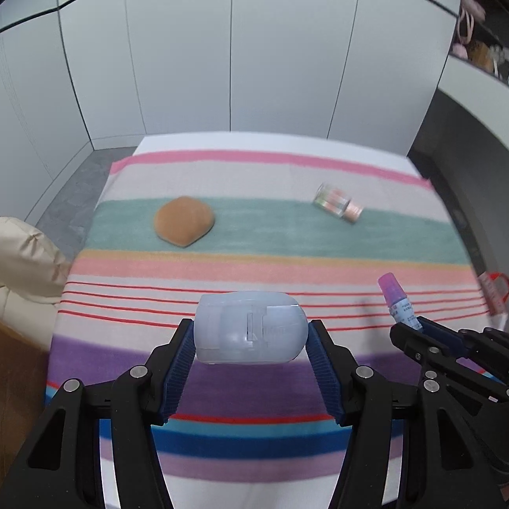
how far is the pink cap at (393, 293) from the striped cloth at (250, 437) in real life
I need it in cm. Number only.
16.4
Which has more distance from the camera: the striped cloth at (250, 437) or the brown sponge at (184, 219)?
brown sponge
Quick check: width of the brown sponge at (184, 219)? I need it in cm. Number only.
6.5
